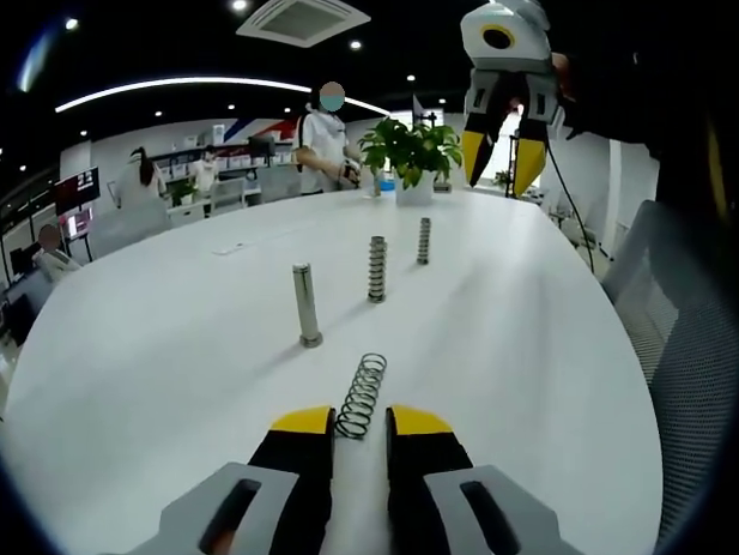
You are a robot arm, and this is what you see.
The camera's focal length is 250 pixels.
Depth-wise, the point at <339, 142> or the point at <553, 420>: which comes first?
The point at <553, 420>
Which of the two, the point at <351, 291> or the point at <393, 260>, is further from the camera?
The point at <393, 260>
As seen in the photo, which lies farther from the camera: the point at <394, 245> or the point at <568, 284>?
The point at <394, 245>
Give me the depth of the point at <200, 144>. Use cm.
~389.6 cm
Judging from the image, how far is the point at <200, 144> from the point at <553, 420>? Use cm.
~599.3 cm
